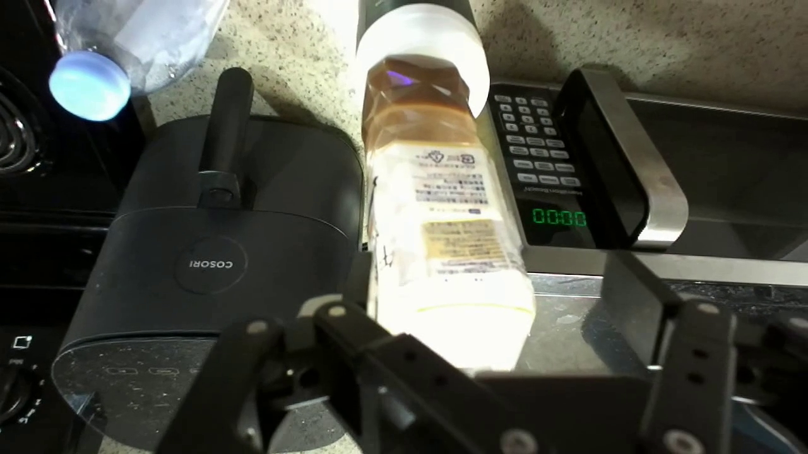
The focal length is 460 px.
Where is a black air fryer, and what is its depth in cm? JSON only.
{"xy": [234, 238], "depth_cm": 41.9}
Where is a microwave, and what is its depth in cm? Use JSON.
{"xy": [663, 177], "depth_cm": 34.8}
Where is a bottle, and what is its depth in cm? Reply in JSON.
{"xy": [133, 41], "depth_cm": 24.8}
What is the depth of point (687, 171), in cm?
42.9
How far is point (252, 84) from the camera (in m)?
0.466
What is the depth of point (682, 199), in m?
0.336
